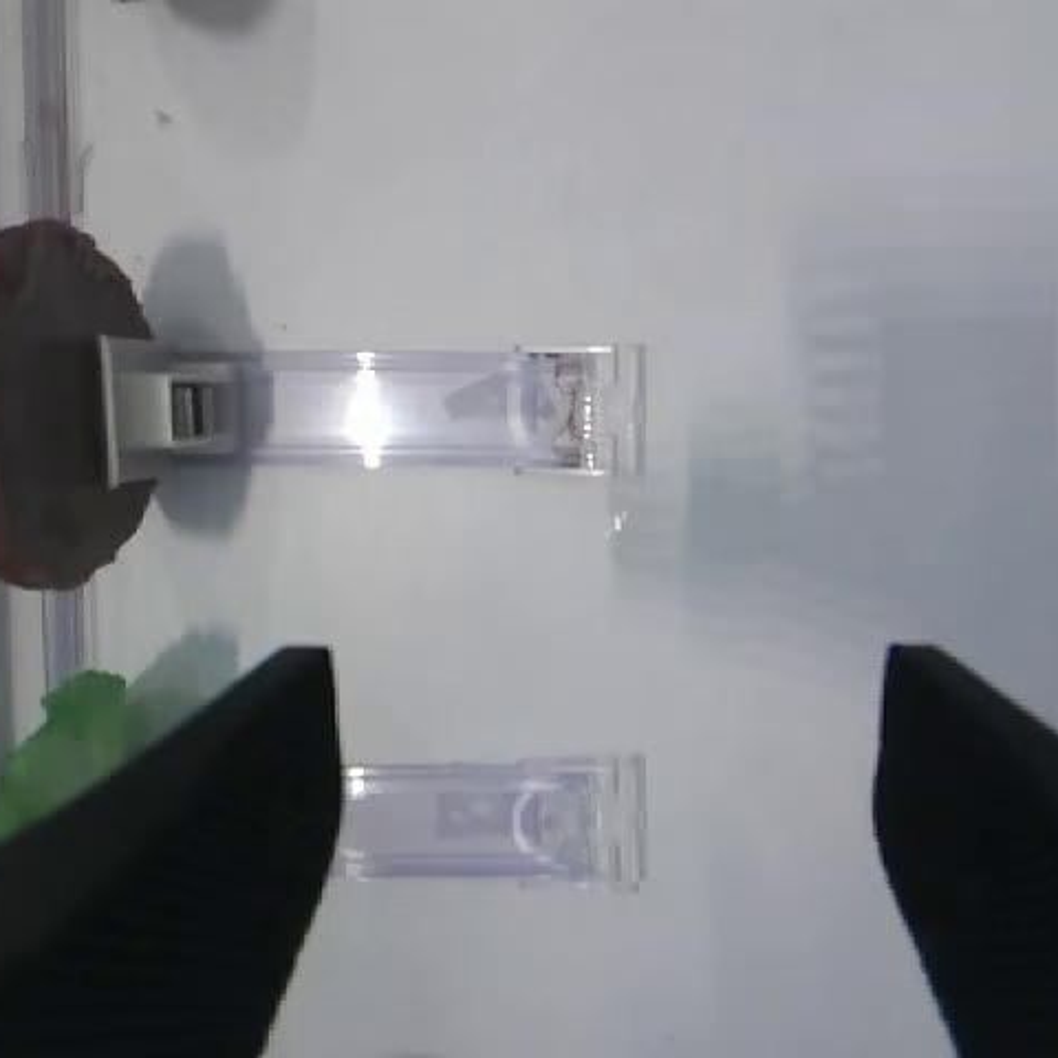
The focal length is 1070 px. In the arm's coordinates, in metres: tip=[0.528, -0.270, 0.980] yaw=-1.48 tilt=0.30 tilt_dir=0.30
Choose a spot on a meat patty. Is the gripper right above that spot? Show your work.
Meat patty: at (12, 408)
Where the gripper would land: (646, 525)
Error right in the picture: about -0.139 m
Error up in the picture: about 0.033 m
Picture right, in the arm's axes = (cos(yaw), sin(yaw)) = (cos(-1.48), sin(-1.48)) = (0.091, -0.996)
Picture up, in the arm's axes = (-sin(yaw), cos(yaw)) = (0.996, 0.091)
Move = error right * picture right + error up * picture up = -0.139 * (0.091, -0.996) + 0.033 * (0.996, 0.091) = (0.020, 0.141) m
Goal = tip + move = (0.528, -0.270) + (0.020, 0.141) = (0.548, -0.129) m
Distance to move = sqrt(0.020^2 + 0.141^2) = 0.142 m
Lined up (within 0.02 m)? 0.142 >= 0.02, so no
